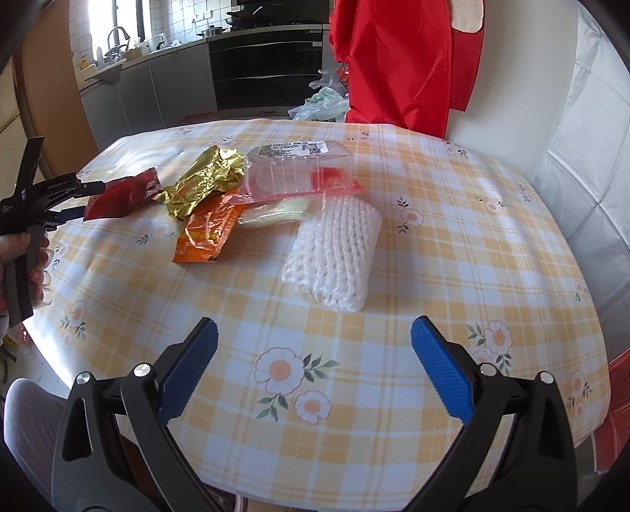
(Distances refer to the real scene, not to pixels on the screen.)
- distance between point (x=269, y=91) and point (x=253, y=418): 2014 millimetres.
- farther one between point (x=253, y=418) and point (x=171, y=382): Point (x=253, y=418).
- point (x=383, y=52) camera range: 320 millimetres.
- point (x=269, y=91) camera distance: 1576 millimetres.
